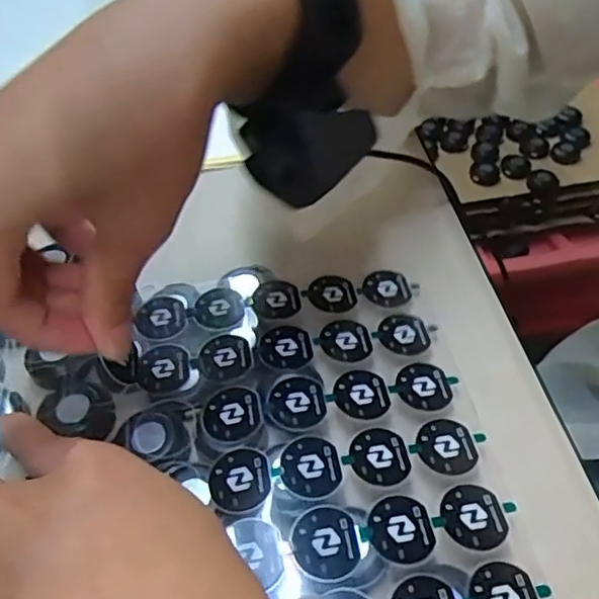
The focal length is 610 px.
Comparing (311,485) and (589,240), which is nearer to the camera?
(311,485)

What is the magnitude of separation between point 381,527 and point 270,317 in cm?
10.8

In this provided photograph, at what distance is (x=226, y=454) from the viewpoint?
0.794ft

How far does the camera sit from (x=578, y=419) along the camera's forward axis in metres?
0.37

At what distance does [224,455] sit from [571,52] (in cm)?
24.3

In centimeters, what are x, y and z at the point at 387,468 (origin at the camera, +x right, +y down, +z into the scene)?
(3.4, 6.6, 23.9)

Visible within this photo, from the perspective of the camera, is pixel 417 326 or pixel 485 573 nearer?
pixel 485 573

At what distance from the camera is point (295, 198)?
0.756 ft

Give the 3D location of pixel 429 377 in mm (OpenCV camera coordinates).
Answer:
(57, 34, 267)

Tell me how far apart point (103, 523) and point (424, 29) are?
0.24 meters

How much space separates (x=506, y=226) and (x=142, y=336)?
49.4 centimetres

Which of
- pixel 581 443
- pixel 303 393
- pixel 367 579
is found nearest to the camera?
pixel 367 579

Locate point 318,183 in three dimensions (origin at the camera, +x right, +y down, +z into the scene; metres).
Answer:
(0.007, -0.044, 0.232)

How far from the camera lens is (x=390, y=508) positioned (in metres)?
0.23

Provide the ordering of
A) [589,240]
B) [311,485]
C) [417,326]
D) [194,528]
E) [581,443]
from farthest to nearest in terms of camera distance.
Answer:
[589,240] > [581,443] > [417,326] > [311,485] > [194,528]

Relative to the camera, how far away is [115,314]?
0.751 feet

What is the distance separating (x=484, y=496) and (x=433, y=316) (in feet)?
0.30

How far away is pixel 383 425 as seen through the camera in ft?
0.83

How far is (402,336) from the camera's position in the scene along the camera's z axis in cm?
28.3

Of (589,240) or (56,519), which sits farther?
(589,240)

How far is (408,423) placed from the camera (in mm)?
253

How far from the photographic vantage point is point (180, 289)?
0.984 feet

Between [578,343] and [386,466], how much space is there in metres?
0.22
